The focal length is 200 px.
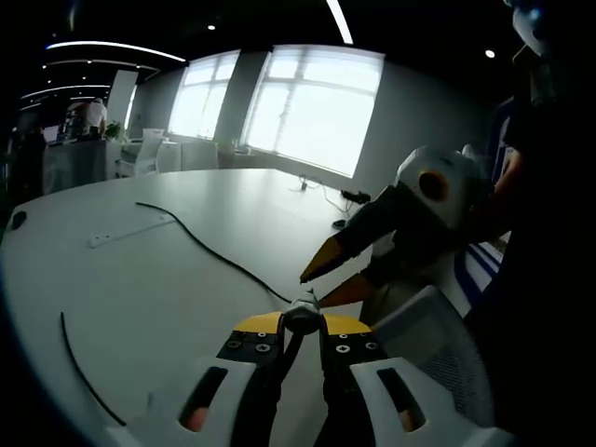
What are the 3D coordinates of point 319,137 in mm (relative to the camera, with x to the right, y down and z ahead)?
(243, -1169, 2426)

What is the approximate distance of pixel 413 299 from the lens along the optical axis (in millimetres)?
280

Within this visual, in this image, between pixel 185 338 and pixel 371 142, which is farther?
pixel 371 142

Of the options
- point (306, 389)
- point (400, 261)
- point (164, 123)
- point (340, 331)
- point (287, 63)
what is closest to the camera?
point (340, 331)

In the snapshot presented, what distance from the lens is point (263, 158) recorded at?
2732 mm

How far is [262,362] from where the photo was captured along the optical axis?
0.205 feet

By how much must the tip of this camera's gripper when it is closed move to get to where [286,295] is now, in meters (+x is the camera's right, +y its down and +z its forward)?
(-0.035, 0.087, 0.275)

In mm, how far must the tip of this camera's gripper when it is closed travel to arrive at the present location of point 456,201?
142

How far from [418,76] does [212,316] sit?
2.883m

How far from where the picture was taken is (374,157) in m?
2.100

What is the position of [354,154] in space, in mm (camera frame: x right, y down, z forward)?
(659, -891, 2290)

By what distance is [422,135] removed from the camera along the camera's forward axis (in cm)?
178.7

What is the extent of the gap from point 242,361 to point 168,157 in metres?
3.775

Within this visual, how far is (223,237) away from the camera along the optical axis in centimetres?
52.8

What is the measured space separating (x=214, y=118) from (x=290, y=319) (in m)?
3.998

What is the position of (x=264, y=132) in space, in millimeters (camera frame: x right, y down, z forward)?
(-576, -1426, 2757)

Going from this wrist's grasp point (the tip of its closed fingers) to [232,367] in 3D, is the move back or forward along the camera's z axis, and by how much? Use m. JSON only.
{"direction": "back", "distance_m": 0.060}

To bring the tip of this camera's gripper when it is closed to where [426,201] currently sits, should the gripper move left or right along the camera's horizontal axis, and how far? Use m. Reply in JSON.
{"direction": "right", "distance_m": 0.104}

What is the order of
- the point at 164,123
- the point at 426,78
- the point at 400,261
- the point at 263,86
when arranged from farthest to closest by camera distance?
the point at 164,123 → the point at 263,86 → the point at 426,78 → the point at 400,261

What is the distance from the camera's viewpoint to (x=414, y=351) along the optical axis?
21.7 cm

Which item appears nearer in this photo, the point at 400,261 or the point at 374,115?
the point at 400,261

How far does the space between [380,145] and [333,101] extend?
2.944 ft

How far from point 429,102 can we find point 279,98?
210.9 cm

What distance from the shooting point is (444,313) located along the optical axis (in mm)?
211

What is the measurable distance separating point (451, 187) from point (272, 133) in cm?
295.9

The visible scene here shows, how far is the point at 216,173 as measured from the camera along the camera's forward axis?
4.084 feet

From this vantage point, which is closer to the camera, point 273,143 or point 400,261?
point 400,261
